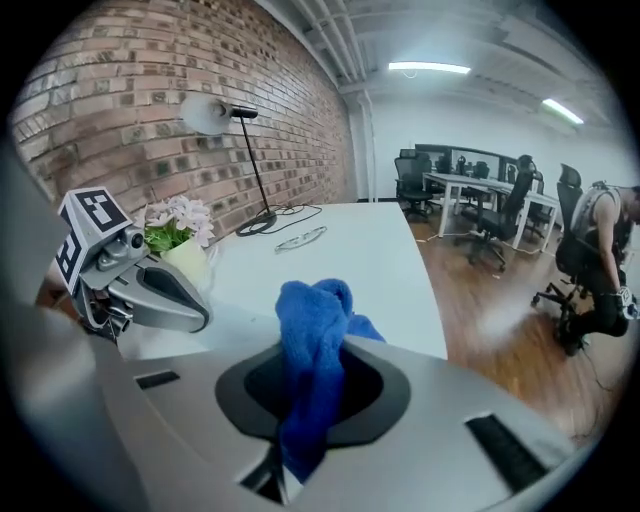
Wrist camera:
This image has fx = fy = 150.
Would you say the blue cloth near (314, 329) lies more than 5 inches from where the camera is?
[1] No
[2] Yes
1
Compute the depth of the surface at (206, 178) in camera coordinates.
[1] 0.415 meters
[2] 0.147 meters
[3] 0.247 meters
1
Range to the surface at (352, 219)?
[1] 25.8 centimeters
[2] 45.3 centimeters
2
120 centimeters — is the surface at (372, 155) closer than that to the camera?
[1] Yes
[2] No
2
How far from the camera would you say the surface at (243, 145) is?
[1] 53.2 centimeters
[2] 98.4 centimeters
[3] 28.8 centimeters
1
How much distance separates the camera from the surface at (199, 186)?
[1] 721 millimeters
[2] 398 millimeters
2
